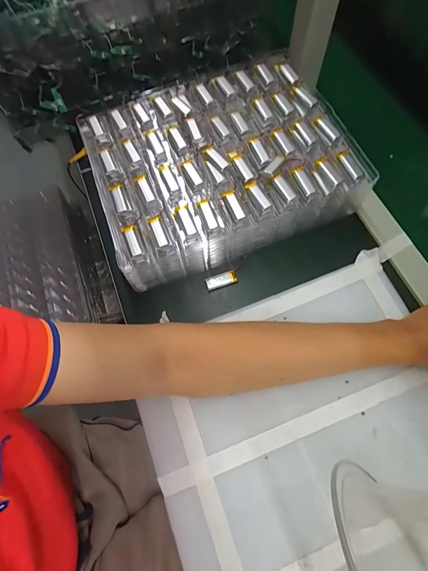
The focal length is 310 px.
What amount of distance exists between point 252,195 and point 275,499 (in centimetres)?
32.8

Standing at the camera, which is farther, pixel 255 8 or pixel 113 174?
pixel 255 8

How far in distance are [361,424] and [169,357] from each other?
0.223m

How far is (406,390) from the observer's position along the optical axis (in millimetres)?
344

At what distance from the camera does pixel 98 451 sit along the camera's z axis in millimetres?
450

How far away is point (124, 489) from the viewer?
0.434 metres

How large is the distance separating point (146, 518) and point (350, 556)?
0.302 m

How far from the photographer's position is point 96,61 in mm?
450

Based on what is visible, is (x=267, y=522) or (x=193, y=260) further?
(x=193, y=260)

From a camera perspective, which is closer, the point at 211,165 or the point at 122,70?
the point at 211,165

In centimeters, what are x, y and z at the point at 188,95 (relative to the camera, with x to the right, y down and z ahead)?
(-3.7, -27.6, 45.2)

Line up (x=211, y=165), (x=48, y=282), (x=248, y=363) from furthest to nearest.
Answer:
(x=48, y=282)
(x=211, y=165)
(x=248, y=363)

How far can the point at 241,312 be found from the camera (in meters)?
0.391

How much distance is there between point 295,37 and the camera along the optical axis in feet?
1.419

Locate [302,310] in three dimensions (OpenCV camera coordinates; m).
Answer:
(0.108, 0.031, 0.384)

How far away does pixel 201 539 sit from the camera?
30.8cm

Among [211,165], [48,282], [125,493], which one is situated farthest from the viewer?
[48,282]

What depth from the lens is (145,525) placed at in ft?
1.320

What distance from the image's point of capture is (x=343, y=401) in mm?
344

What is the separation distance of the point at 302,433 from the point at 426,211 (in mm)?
861

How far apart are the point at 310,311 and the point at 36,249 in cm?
55.8

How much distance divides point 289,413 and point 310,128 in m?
0.353

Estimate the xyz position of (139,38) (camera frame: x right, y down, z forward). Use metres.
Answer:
(-0.106, -0.353, 0.445)
